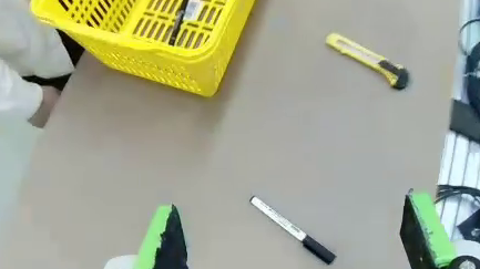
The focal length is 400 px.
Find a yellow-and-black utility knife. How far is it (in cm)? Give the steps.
Location: (397, 75)
Endpoints: (330, 33), (407, 82)
Size in pixels = √((407 - 330)² + (82 - 33)²) = 91 px
True size ≈ 14.1 cm
Depth = focal length × true size / size in pixels = 400 × 14.1 / 91 = 62.0 cm
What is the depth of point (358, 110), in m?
0.580
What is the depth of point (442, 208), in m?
0.649
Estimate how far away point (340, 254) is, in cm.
49.3
